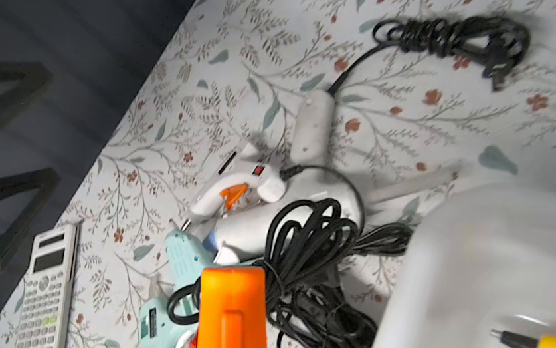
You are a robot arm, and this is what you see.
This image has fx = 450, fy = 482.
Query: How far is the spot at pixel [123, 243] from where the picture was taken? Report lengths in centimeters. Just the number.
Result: 53.4
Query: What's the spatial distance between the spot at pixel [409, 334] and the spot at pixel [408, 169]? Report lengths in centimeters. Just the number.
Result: 20.3
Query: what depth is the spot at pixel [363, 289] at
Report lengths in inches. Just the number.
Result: 15.1
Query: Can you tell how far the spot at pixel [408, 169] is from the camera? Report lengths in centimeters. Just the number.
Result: 41.3
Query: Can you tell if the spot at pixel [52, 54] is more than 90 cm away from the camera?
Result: no
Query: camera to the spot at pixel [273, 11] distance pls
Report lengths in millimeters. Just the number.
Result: 585
